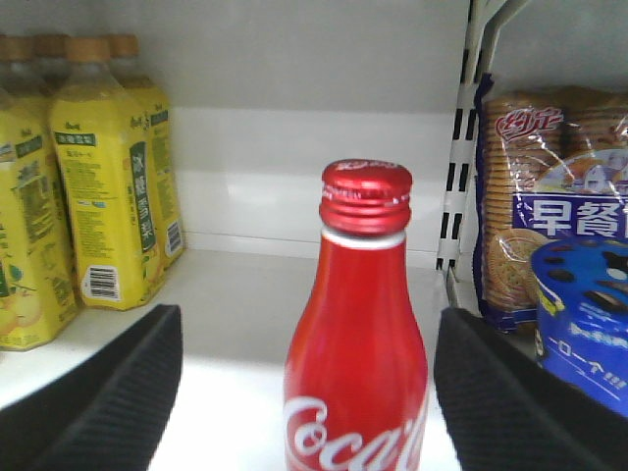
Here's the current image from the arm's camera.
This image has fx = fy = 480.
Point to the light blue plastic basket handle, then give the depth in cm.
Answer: Not in frame
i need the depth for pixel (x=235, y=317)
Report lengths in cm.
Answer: 39.8
